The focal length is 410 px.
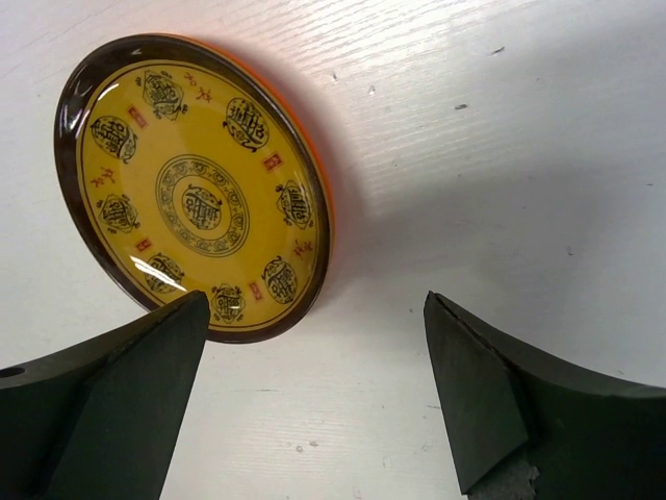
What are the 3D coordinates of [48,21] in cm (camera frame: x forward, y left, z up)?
(19.2, 13.6, 11.2)

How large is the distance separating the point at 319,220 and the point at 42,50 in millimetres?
167

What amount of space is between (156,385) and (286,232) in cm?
10.0

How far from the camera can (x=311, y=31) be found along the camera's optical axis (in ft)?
0.52

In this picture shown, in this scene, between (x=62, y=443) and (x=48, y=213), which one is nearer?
(x=62, y=443)

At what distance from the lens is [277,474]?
31.4cm

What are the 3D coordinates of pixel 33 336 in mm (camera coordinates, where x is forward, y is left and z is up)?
(336, 250, -67)

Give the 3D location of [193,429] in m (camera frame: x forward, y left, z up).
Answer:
(0.324, 0.112, -0.139)

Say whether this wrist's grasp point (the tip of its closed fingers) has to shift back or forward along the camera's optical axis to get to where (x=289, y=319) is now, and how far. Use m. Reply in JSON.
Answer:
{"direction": "forward", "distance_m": 0.053}

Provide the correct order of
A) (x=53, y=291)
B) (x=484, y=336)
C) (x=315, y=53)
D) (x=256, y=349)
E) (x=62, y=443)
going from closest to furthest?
(x=62, y=443), (x=484, y=336), (x=315, y=53), (x=256, y=349), (x=53, y=291)

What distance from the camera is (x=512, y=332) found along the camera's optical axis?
19.0cm

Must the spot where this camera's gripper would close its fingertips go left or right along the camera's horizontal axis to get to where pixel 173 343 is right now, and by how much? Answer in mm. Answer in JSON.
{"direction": "left", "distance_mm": 40}

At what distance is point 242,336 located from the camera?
0.724 feet

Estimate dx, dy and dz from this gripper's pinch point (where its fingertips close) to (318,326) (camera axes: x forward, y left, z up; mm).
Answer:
(78, 2, -23)

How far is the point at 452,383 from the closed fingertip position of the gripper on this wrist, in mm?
56

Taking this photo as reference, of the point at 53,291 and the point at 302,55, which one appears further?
the point at 53,291

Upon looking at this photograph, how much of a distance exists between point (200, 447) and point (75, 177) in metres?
0.23

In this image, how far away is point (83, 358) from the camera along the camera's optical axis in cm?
8.3

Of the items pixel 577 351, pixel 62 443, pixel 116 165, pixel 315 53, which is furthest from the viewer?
pixel 116 165

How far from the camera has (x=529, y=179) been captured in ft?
0.51

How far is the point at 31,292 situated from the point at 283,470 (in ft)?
0.77

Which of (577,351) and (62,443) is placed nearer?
(62,443)

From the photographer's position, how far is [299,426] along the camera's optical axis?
27.7 centimetres

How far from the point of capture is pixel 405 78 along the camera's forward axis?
15.4 cm

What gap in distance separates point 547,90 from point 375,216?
82 mm

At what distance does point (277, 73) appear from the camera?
0.553ft

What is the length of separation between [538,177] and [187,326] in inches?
5.43
